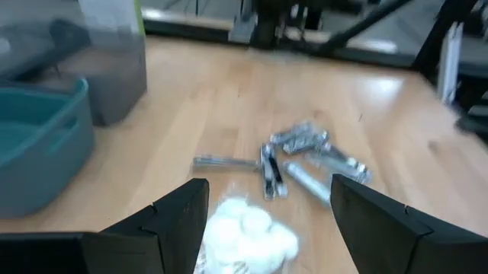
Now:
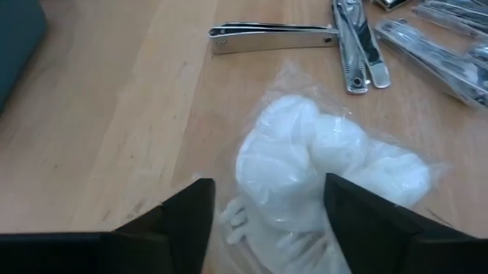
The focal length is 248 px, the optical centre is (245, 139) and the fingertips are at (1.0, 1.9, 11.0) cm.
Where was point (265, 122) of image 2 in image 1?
[220, 210]
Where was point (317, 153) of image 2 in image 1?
[244, 224]
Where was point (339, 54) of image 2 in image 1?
[262, 177]
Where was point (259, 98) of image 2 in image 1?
[216, 198]
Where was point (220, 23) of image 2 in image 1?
[199, 154]
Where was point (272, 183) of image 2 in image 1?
[221, 237]
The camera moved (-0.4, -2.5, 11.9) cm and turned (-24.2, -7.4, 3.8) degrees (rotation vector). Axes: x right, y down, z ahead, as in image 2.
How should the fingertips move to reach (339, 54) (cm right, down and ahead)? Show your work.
Same point in image 1: (262, 177)
Lens distortion: small
With the camera's turn undone = (262, 177) rotated by (24.2, 7.4, -3.8) degrees = (295, 67)
Parallax in x = 295 − 339 = -44 px
Pixels from centre = 295 − 245 = 50 px
Depth = (focal length × move right − pixels from centre × move ahead) / parallax = (248 × (-0.4) − 50 × 11.9) / (-44) = (-99.2 − 595) / (-44) = -694.2 / (-44) = 15.8 cm
Right of the camera = (x − centre x) × depth / focal length = (339 − 245) × 15.8 / 248 = 6.0 cm
Down from the camera = (y − centre y) × depth / focal length = (54 − 139) × 15.8 / 248 = -5.4 cm
From the fingertips = (right, down, depth) − fingertips = (6.0, -5.4, 15.8) − (1.0, 1.9, 11.0) = (5.0, -7.3, 4.8) cm
Between the fingers? no
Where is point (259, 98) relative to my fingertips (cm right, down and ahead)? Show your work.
Same point in image 1: (216, 198)
Lens distortion: small
With the camera's turn undone = (216, 198) rotated by (24.2, 7.4, -3.8) degrees = (249, 92)
Parallax in x = 249 − 259 = -10 px
Pixels from centre = 249 − 245 = 4 px
Depth = (focal length × move right − pixels from centre × move ahead) / parallax = (248 × (-0.4) − 4 × 11.9) / (-10) = (-99.2 − 47.6) / (-10) = -146.8 / (-10) = 14.7 cm
Right of the camera = (x − centre x) × depth / focal length = (259 − 245) × 14.7 / 248 = 0.8 cm
Down from the camera = (y − centre y) × depth / focal length = (98 − 139) × 14.7 / 248 = -2.4 cm
From the fingertips = (right, down, depth) − fingertips = (0.8, -2.4, 14.7) − (1.0, 1.9, 11.0) = (-0.2, -4.3, 3.7) cm
Between the fingers? no
